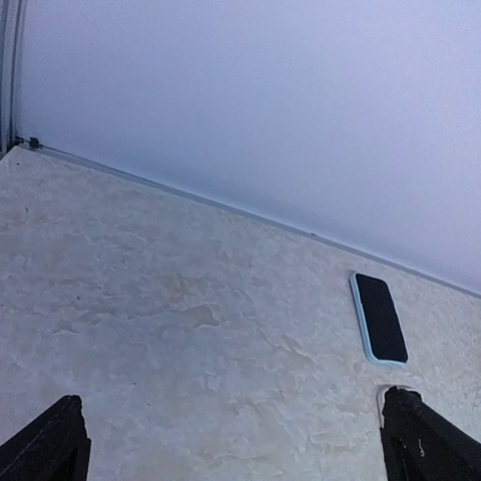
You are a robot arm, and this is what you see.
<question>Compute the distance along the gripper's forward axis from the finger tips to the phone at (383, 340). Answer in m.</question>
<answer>0.275 metres</answer>
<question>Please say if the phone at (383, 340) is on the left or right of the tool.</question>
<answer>right</answer>
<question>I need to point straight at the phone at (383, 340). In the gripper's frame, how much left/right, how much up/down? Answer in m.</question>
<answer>right 0.211 metres, then down 0.230 metres</answer>
